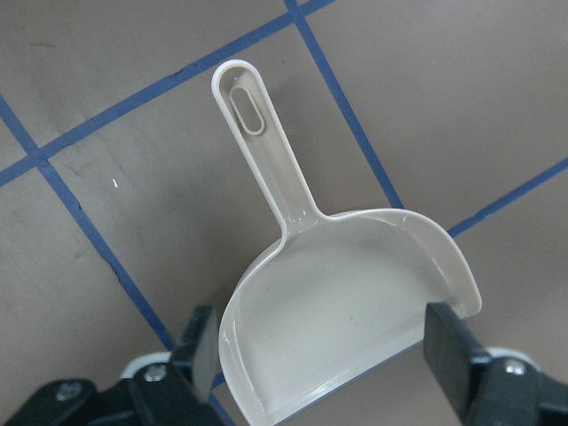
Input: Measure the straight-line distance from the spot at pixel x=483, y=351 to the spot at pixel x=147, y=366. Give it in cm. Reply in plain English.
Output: Estimated: 8.7 centimeters.
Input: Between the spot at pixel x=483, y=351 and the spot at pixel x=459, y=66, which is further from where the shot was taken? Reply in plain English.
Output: The spot at pixel x=459, y=66 is deeper.
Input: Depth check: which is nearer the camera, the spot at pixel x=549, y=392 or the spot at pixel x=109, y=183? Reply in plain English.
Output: The spot at pixel x=549, y=392 is closer to the camera.
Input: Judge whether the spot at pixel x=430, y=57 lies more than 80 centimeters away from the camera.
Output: No
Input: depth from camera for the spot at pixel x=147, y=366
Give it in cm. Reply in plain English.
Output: Estimated at 10.1 centimeters.
